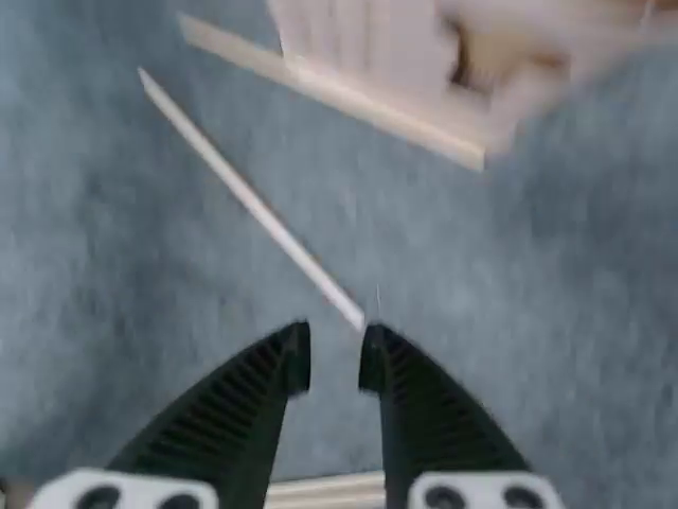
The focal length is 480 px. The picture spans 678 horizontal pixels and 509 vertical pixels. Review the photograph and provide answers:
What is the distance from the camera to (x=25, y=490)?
28.8 centimetres

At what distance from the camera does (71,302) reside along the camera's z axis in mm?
285

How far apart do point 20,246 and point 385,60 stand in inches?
9.41

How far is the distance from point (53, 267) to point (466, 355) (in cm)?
24.9

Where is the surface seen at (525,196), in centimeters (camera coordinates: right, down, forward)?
(10.0, -3.3, 27.5)

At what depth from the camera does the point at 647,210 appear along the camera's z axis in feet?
0.89

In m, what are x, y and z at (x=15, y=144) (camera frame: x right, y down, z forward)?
(-0.200, -0.066, 0.285)

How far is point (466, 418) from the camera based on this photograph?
9.3 cm

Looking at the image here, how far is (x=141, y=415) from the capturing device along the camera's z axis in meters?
0.28

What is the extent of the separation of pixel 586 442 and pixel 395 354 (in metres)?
0.22

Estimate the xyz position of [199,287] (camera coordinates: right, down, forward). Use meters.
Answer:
(-0.089, 0.019, 0.282)

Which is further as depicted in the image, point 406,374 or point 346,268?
point 346,268

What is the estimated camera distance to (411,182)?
27.7cm

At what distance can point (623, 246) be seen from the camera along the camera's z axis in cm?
27.3

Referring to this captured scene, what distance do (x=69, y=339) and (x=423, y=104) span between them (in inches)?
9.60

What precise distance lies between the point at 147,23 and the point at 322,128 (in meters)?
0.12

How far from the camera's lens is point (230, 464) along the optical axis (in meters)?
0.08

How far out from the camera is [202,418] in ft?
0.30

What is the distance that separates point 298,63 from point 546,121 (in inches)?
5.71

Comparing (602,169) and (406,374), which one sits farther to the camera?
(602,169)

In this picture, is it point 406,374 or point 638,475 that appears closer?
point 406,374
